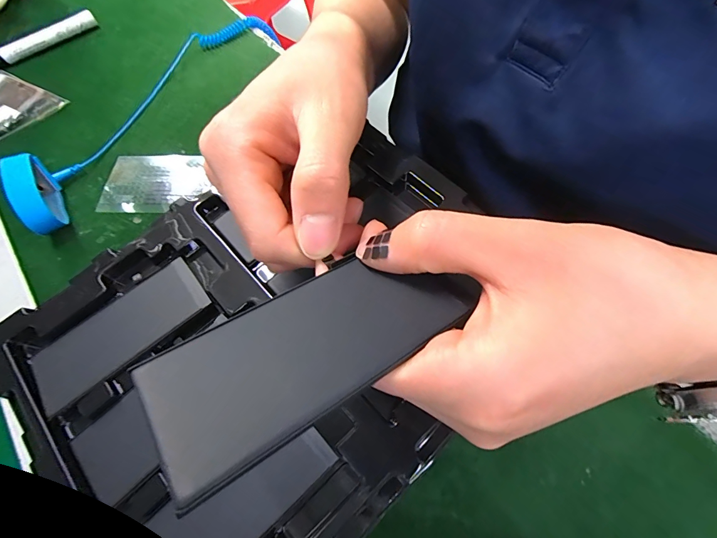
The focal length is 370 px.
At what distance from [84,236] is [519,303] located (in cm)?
32.7

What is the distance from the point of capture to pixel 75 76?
380 millimetres

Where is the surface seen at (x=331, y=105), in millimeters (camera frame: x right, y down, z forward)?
(-11, -63, 144)

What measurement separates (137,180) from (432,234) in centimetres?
30.3

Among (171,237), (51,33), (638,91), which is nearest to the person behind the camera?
(638,91)

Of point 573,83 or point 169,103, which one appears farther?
point 169,103

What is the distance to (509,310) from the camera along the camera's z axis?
10.8 cm

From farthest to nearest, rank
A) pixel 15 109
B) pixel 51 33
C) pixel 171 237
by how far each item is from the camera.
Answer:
pixel 51 33, pixel 15 109, pixel 171 237

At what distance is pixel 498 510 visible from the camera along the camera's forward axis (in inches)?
8.26

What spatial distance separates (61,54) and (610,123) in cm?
52.1

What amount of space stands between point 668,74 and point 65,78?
0.498 meters

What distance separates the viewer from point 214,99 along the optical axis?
0.356m

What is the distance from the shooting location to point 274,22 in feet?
3.323

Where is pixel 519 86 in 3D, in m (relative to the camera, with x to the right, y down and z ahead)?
(0.080, -0.091, 0.183)

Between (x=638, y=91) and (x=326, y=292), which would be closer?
(x=326, y=292)

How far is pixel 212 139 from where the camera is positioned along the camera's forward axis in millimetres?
140

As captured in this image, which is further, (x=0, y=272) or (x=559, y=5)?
(x=0, y=272)

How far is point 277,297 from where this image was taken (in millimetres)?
125

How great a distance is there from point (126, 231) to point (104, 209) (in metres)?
0.034

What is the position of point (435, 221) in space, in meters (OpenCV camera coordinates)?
(0.024, -0.015, 0.116)

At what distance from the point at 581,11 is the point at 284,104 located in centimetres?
12.9

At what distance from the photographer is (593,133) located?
172 mm

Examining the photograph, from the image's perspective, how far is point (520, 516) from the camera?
208mm
